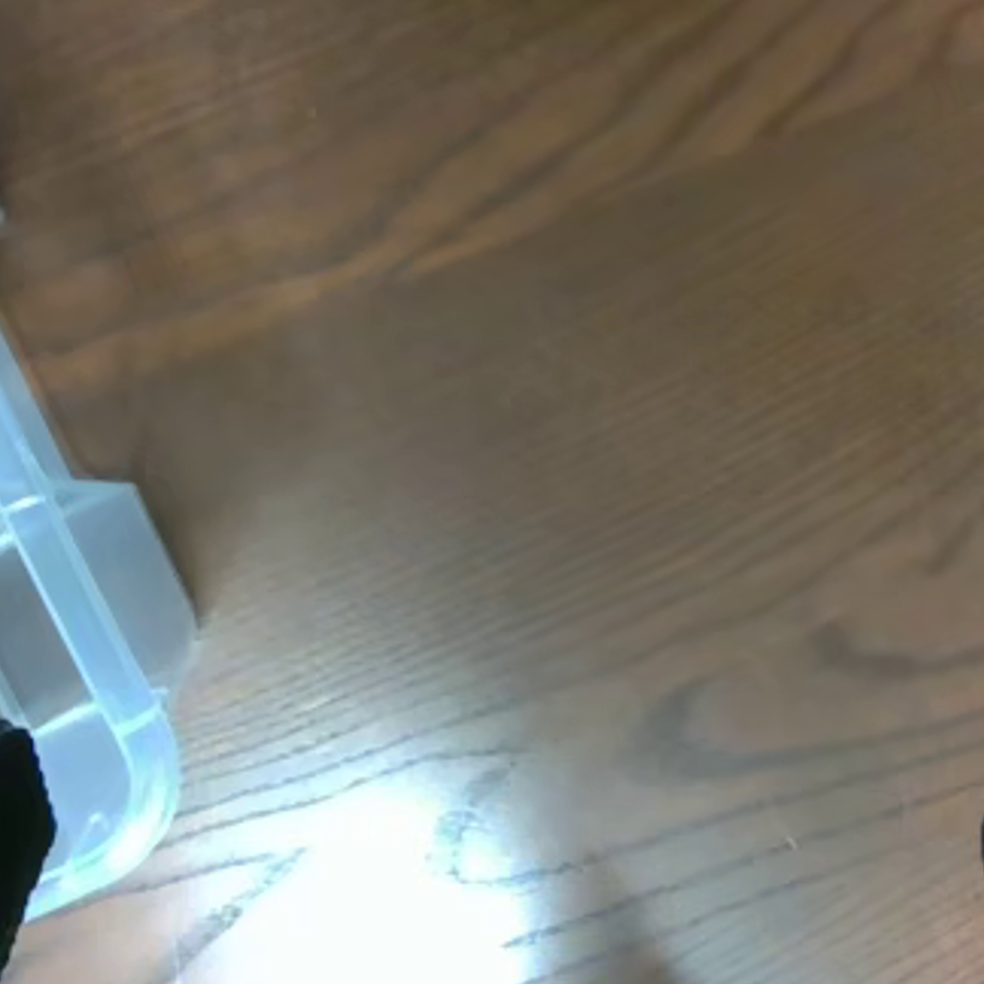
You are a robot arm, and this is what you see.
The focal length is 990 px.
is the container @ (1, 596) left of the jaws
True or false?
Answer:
True.
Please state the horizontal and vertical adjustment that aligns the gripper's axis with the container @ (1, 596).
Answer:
Left by 0.177 m and down by 0.117 m.
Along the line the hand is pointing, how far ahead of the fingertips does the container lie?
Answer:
0.219 m.
